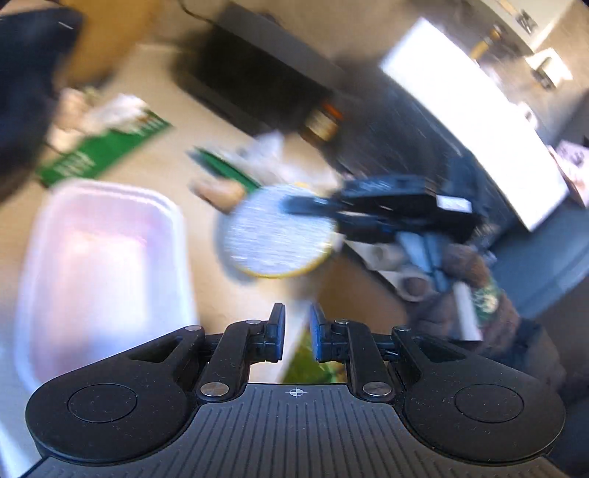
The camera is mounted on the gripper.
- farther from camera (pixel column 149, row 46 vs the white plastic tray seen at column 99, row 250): pixel column 149, row 46
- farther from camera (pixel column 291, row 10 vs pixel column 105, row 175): pixel column 291, row 10
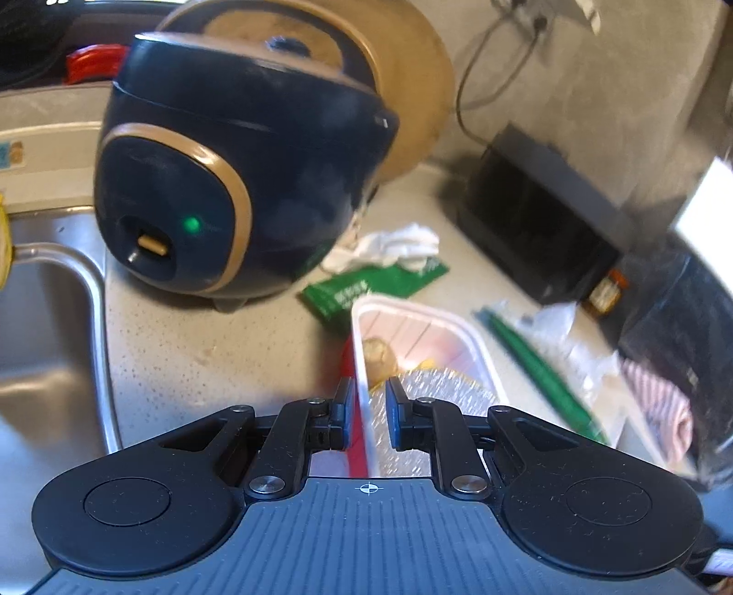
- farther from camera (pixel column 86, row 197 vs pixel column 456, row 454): pixel column 86, row 197
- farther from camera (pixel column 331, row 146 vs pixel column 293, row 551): pixel column 331, row 146
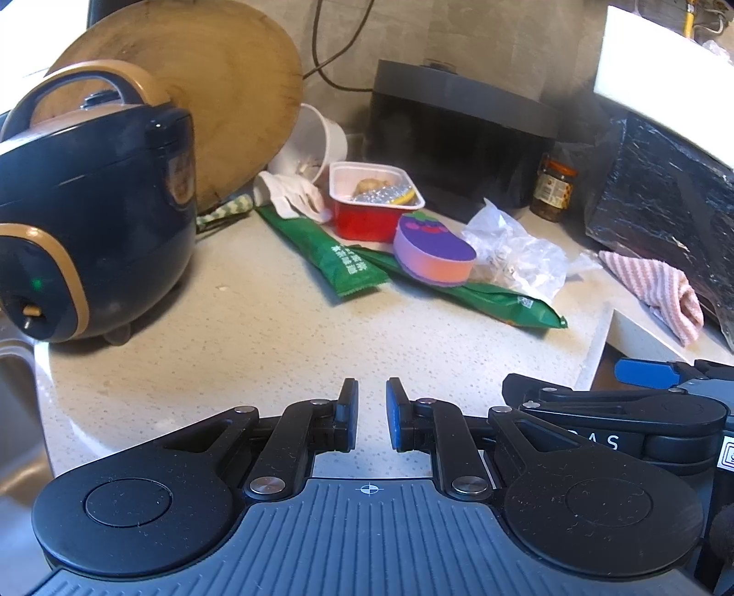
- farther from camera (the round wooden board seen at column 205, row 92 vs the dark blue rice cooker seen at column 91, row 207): the round wooden board
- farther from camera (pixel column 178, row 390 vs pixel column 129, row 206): pixel column 178, row 390
